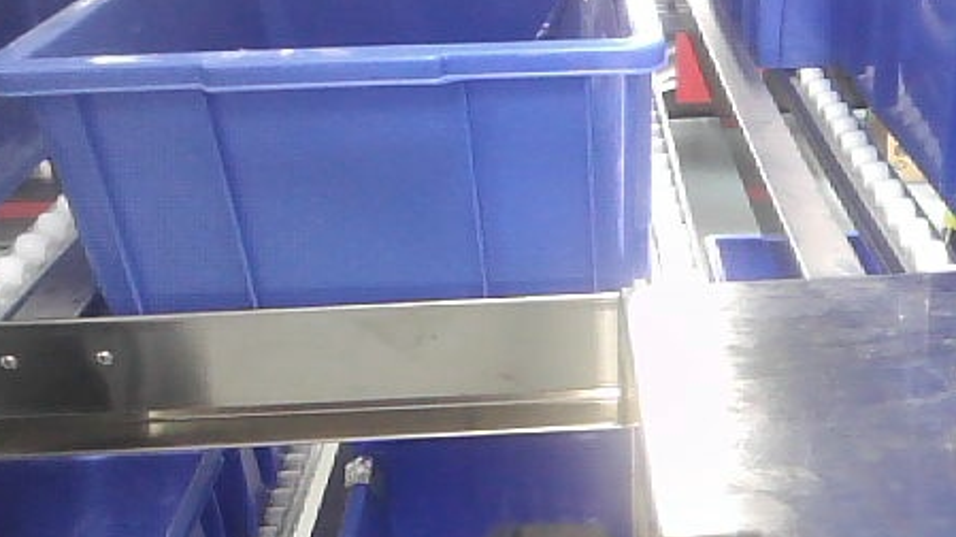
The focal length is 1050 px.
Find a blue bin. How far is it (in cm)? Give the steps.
Position in the image: (345, 118)
Opposite edges: (41, 115), (649, 87)
Span in pixels = √((649 - 41)² + (115 - 87)²) = 609 px
True span ≈ 31.9 cm
Depth = focal length × true span / span in pixels = 1050 × 31.9 / 609 = 55.0 cm
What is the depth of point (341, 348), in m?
0.64
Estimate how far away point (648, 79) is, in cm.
56.0
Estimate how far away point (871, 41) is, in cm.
92.0
